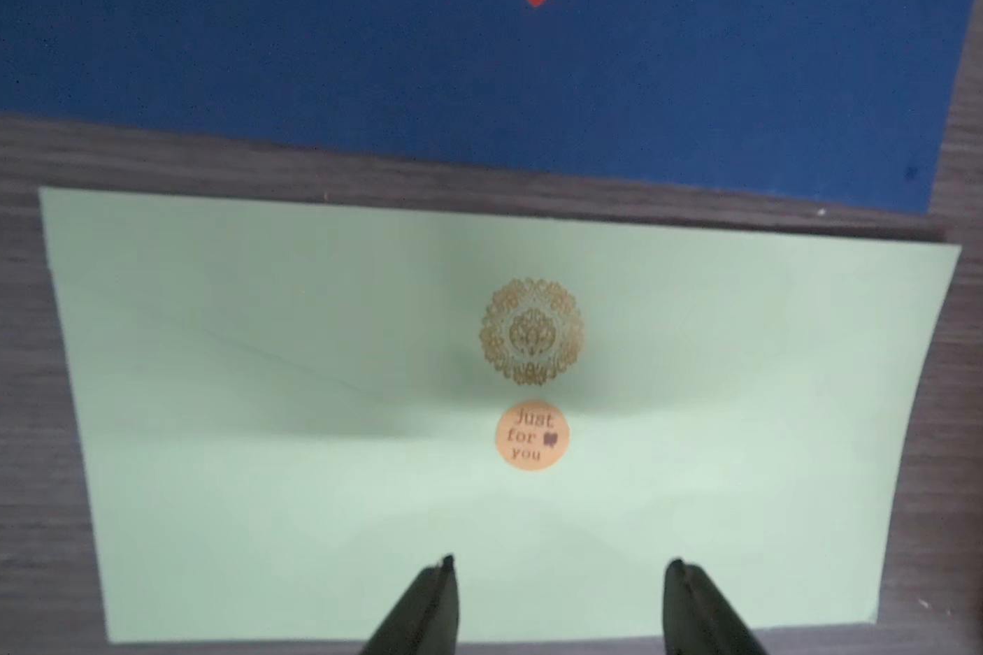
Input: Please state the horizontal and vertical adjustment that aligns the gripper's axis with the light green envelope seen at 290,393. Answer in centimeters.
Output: Left 6.4 cm, up 2.2 cm.
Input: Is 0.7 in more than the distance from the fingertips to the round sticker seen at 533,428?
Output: Nope.
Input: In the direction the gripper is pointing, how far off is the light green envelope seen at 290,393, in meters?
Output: 0.036 m.
